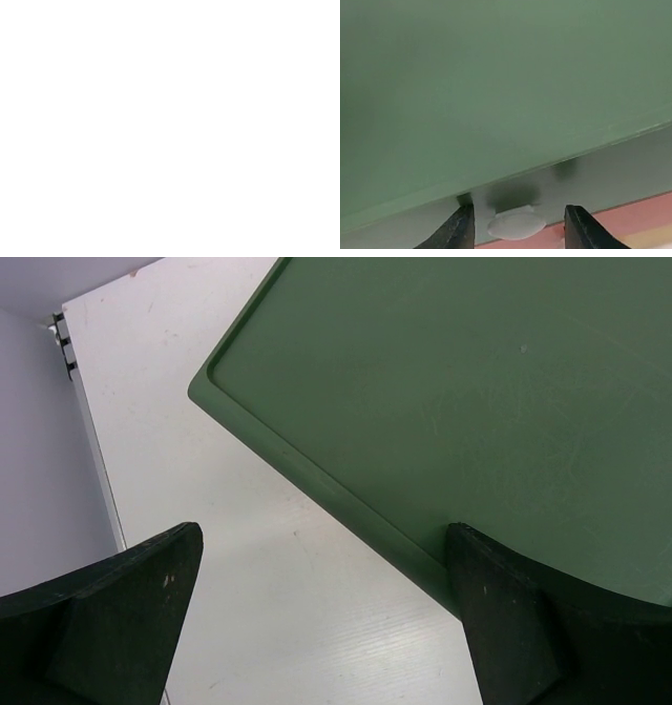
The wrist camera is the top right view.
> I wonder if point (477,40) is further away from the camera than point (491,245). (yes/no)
no
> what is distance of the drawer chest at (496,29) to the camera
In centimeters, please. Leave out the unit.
15.1
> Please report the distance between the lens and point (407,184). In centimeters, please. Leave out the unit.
14.4
